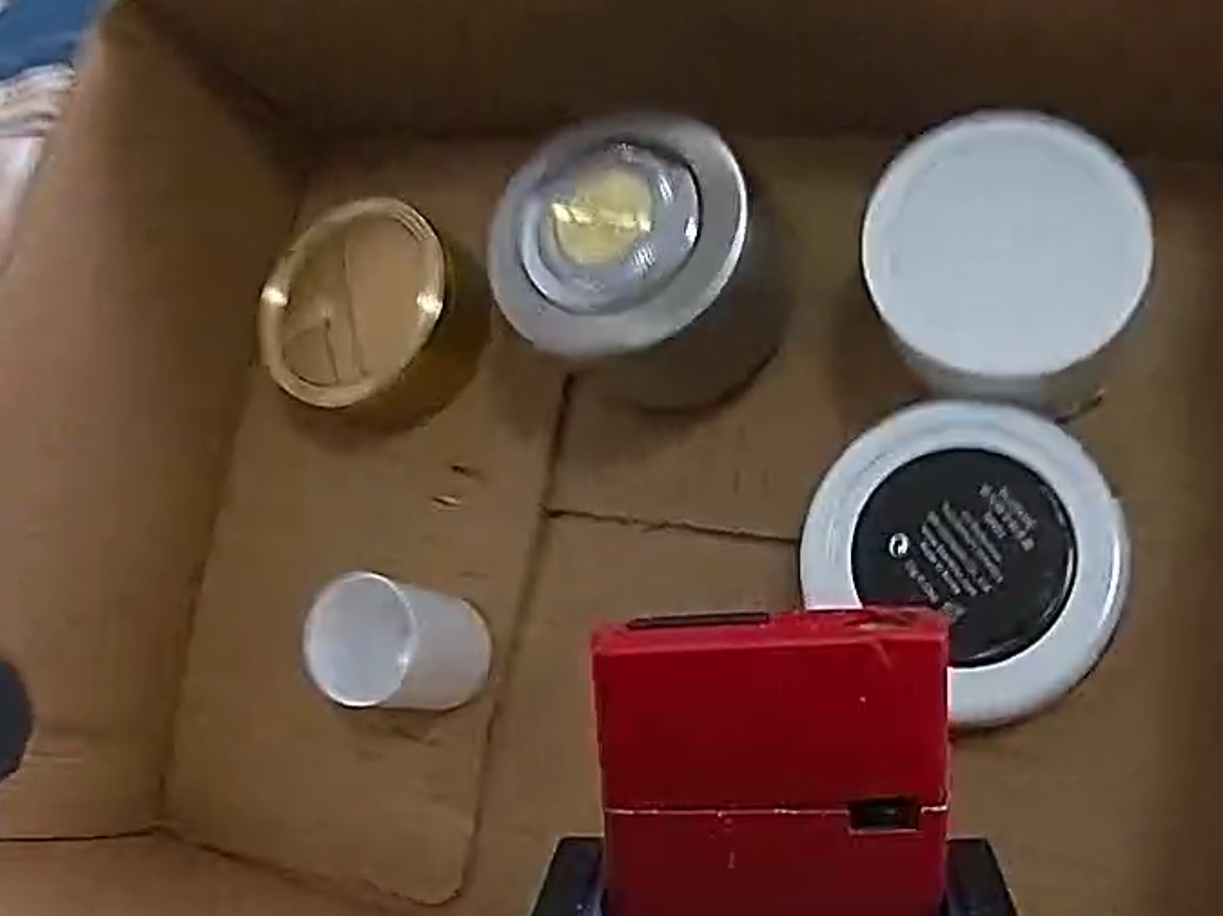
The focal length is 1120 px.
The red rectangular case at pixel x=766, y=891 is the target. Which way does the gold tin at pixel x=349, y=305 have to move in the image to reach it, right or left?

right

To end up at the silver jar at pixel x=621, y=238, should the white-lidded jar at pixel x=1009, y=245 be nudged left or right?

left

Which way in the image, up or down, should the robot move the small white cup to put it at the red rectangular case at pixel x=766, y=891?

down

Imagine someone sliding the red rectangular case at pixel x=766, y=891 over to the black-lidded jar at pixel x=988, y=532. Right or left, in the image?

right

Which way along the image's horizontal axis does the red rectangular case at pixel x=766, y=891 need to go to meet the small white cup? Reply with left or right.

left

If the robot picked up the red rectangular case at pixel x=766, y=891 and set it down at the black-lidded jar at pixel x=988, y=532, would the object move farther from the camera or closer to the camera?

farther

